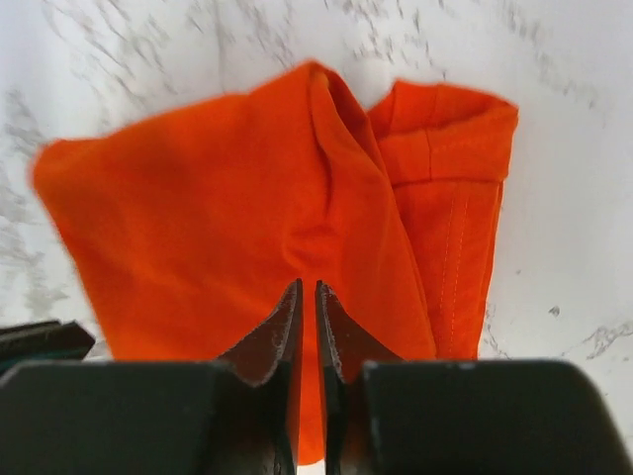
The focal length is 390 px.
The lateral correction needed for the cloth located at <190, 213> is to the left.
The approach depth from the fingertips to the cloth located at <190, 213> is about 61 mm.
